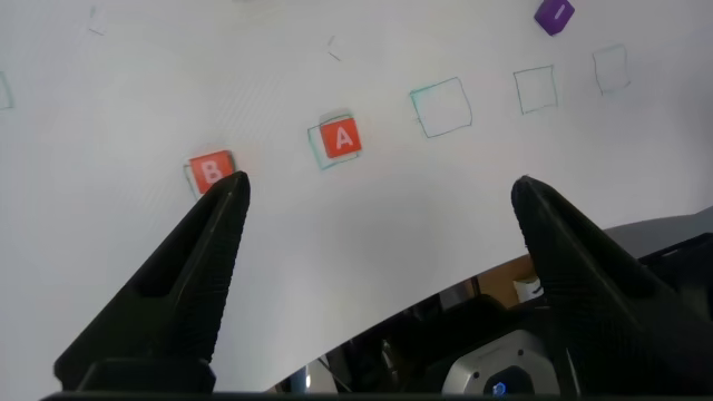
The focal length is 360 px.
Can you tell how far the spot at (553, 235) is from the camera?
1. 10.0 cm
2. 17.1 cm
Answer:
1
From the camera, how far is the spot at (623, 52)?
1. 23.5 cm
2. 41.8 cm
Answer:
2
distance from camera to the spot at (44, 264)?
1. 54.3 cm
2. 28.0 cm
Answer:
2
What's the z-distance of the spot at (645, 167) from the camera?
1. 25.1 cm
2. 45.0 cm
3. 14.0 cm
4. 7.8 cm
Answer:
2
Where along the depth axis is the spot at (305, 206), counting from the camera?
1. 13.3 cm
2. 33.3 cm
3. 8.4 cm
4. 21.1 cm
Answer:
2
